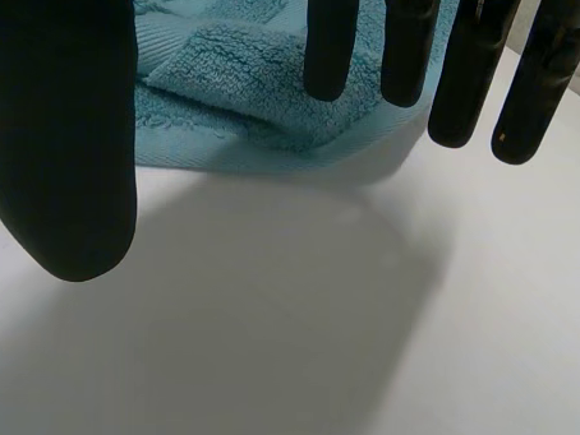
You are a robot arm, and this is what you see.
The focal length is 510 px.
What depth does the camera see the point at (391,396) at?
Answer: 5.7 in
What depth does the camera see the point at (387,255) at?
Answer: 7.4 in
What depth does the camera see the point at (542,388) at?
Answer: 6.9 in
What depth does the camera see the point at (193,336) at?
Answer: 5.2 in
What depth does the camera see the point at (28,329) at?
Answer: 4.6 in
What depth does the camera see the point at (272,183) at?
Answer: 7.4 in
